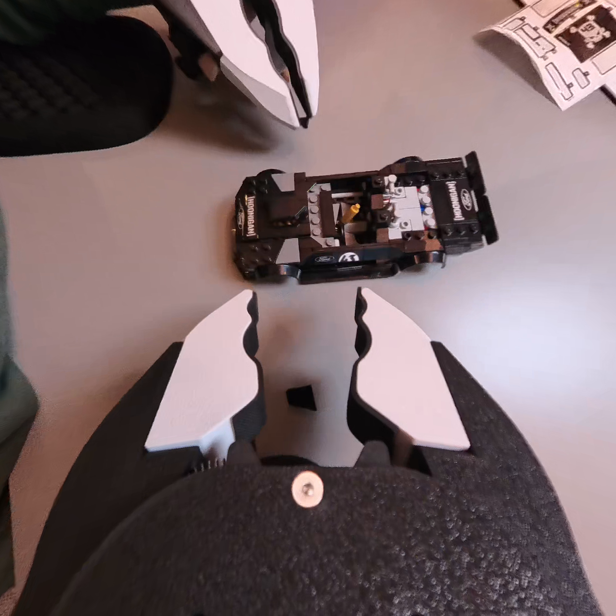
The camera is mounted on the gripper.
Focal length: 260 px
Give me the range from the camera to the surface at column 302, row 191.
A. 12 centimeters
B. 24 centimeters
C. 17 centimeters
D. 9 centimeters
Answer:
C
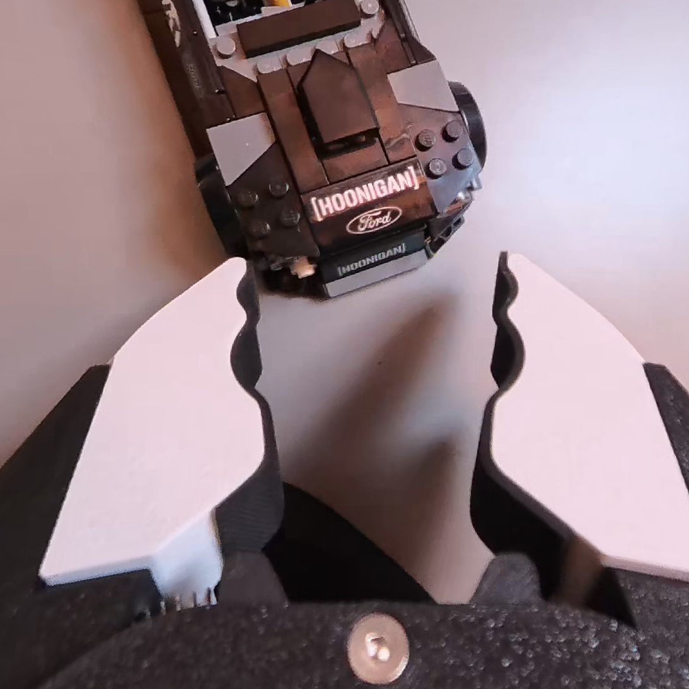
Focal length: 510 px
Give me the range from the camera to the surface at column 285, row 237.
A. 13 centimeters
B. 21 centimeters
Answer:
A
